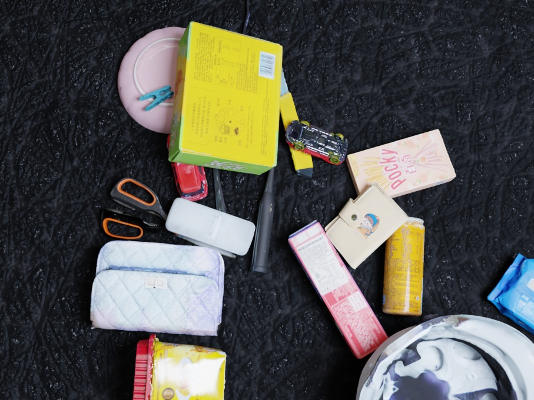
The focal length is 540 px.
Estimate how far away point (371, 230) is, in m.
0.818
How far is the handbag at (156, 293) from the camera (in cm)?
81.3
